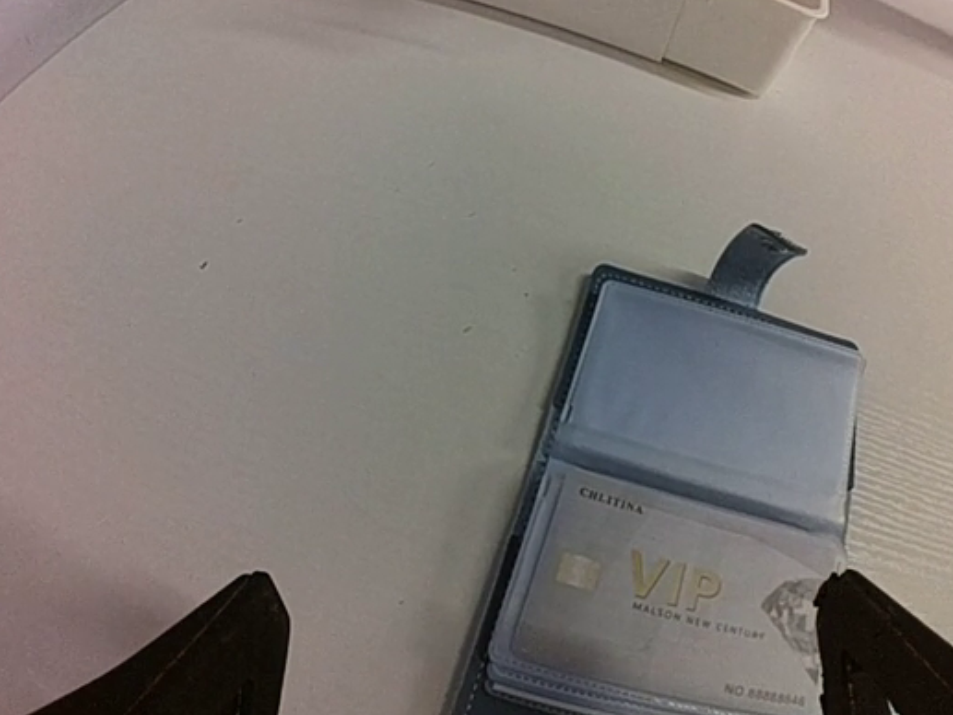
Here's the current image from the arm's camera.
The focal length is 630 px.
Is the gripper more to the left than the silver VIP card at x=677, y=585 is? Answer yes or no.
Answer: Yes
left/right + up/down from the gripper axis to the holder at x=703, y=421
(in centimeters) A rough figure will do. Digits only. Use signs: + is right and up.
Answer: +5, -3
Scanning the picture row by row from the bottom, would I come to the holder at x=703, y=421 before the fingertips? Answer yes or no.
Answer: No
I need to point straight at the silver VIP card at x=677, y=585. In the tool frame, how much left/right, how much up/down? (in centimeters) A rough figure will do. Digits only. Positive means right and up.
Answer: +4, -5
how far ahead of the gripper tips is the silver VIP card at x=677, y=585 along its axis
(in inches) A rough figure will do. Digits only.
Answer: 2
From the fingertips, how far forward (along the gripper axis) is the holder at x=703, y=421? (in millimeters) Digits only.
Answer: 96
